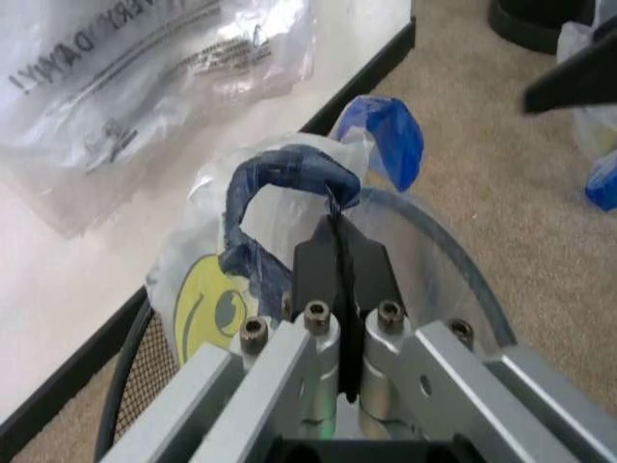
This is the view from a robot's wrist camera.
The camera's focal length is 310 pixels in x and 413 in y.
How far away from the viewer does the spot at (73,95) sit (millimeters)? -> roughly 296 mm
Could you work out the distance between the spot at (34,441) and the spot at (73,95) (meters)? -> roughly 0.413 m
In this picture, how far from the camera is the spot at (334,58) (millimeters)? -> roughly 569 mm
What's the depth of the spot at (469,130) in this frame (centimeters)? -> roughly 58.1 cm
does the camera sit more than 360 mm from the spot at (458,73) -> yep
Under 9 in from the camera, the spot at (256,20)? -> nope
